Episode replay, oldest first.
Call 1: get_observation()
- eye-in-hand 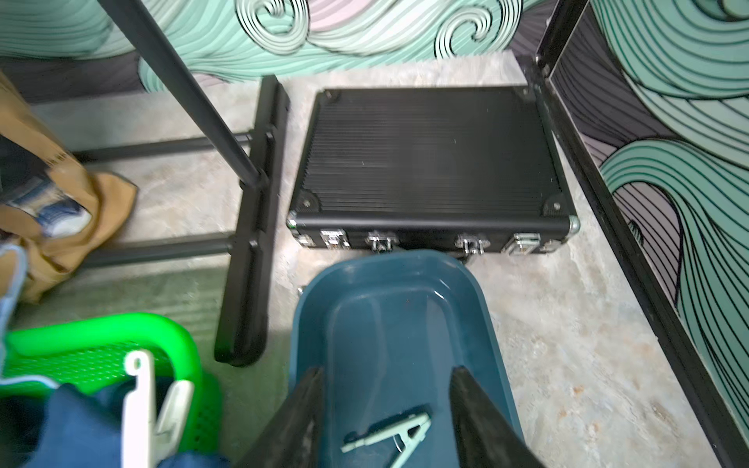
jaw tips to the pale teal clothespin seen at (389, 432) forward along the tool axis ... 7.1 cm
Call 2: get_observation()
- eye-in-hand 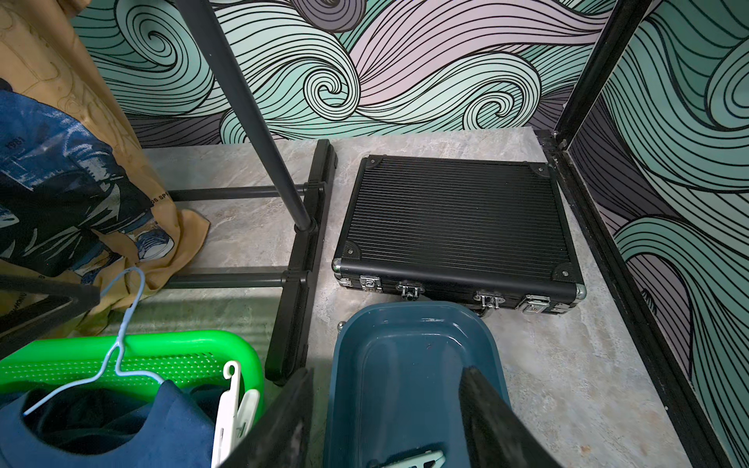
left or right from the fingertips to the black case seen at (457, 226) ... right
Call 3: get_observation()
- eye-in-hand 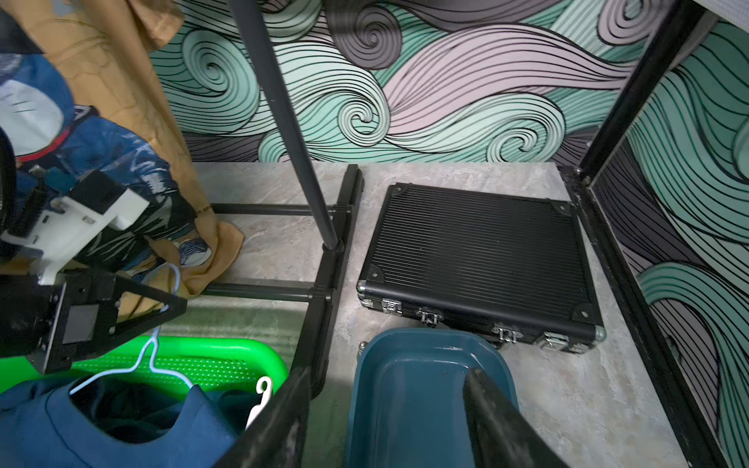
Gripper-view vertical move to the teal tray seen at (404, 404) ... down
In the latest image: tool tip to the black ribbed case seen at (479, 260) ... 29.5 cm
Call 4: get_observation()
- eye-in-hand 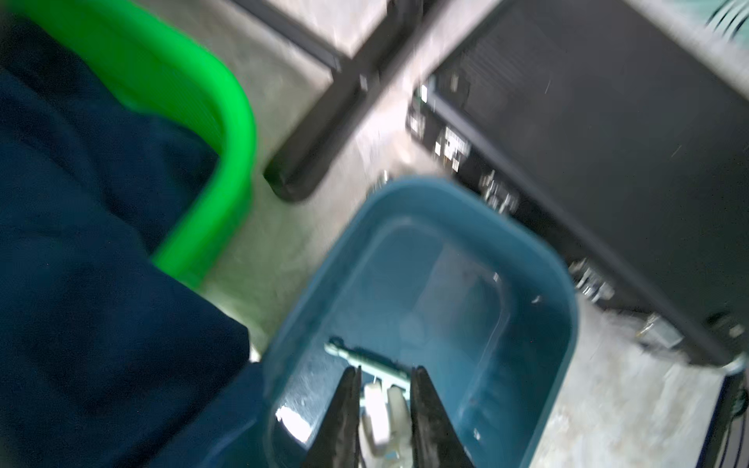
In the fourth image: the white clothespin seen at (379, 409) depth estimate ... 7.6 cm
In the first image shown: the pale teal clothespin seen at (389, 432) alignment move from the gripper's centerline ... right: 0.6 cm, then down: 16.4 cm
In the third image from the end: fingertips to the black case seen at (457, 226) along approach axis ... 25.1 cm
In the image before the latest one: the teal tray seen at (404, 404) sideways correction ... right: 2.6 cm
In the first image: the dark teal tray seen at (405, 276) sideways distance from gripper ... right: 2.3 cm
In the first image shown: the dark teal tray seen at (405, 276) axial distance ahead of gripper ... 15.9 cm
